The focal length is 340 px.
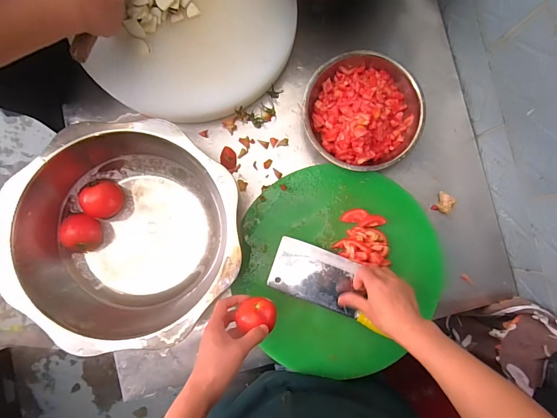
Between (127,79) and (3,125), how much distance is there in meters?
1.031

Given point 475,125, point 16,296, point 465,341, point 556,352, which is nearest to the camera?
point 556,352

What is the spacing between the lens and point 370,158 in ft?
2.136

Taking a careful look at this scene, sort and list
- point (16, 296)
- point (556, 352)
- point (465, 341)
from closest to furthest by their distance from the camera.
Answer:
point (556, 352) → point (16, 296) → point (465, 341)

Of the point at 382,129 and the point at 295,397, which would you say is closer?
the point at 295,397

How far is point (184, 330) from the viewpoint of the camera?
575 millimetres

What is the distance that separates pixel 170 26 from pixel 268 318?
1.902ft

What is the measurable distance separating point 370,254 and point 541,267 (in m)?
0.318

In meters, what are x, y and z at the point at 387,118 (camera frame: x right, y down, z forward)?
(0.217, -0.179, 0.663)

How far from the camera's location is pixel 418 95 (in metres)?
0.633

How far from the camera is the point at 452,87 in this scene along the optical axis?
69.9 cm

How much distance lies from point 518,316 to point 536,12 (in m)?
0.514

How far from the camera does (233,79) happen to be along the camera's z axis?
70.4 centimetres

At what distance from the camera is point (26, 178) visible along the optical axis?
2.020 feet

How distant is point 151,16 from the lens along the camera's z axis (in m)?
0.677

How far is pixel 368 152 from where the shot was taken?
64.5 centimetres

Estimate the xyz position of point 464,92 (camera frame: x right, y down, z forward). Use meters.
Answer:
(0.392, -0.245, 0.691)

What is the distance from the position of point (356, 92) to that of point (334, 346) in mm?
474

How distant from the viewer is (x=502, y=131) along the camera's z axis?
60.8cm

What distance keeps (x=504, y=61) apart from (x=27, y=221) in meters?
0.866

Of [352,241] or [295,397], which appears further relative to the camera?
[352,241]

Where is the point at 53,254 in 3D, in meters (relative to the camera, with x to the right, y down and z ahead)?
(-0.409, 0.083, 0.669)

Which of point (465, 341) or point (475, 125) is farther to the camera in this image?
point (465, 341)
